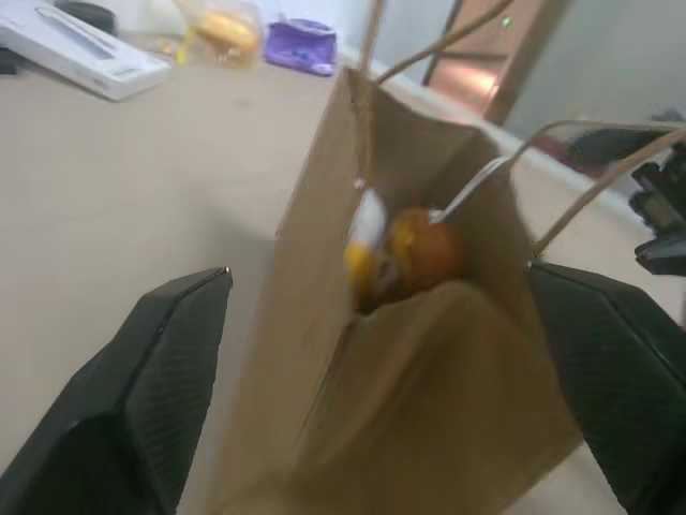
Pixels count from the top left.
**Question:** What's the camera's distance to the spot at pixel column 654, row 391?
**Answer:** The distance from the camera to the spot at pixel column 654, row 391 is 6.1 centimetres.

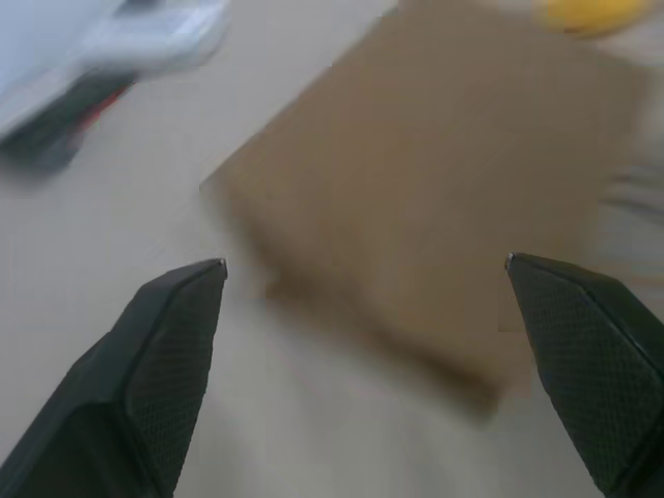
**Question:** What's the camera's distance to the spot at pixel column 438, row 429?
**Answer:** The distance from the camera to the spot at pixel column 438, row 429 is 16.8 centimetres.

